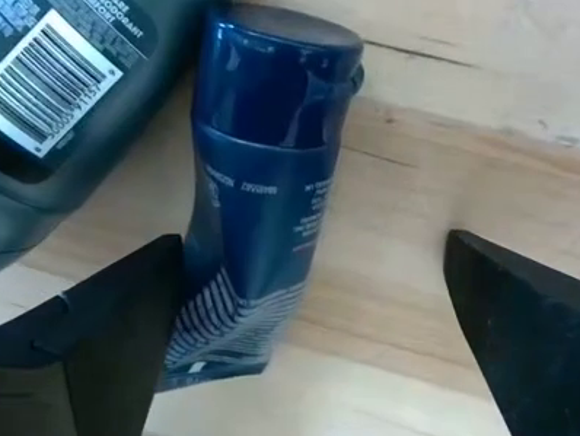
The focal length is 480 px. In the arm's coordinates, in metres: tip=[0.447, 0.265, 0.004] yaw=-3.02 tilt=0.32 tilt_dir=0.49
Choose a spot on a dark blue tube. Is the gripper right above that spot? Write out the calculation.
Dark blue tube: pixel (258, 196)
Spot straight below the gripper: (332, 239)
Gap right in the picture ≈ -0.009 m
Gap up in the picture ≈ 0.025 m
Picture right, in the arm's axes = (cos(yaw), sin(yaw)) = (cos(-3.02), sin(-3.02)) = (-0.993, -0.121)
Picture up, in the arm's axes = (-sin(yaw), cos(yaw)) = (0.121, -0.993)
Move = gap right * picture right + gap up * picture up = -0.009 * (-0.993, -0.121) + 0.025 * (0.121, -0.993) = (0.012, -0.024) m
Goal = tip + move = (0.447, 0.265) + (0.012, -0.024) = (0.459, 0.241) m
Distance to move = sqrt(0.012^2 + (-0.024)^2) = 0.027 m
Lined up (within 0.02 m)? 0.027 >= 0.02, so no
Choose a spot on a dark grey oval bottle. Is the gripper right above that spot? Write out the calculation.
Dark grey oval bottle: pixel (19, 92)
Spot straight below the gripper: (332, 239)
Gap right in the picture ≈ -0.050 m
Gap up in the picture ≈ 0.042 m
Picture right, in the arm's axes = (cos(yaw), sin(yaw)) = (cos(-3.02), sin(-3.02)) = (-0.993, -0.121)
Picture up, in the arm's axes = (-sin(yaw), cos(yaw)) = (0.121, -0.993)
Move = gap right * picture right + gap up * picture up = -0.050 * (-0.993, -0.121) + 0.042 * (0.121, -0.993) = (0.055, -0.036) m
Goal = tip + move = (0.447, 0.265) + (0.055, -0.036) = (0.502, 0.229) m
Distance to move = sqrt(0.055^2 + (-0.036)^2) = 0.066 m
Lined up (within 0.02 m)? 0.066 >= 0.02, so no
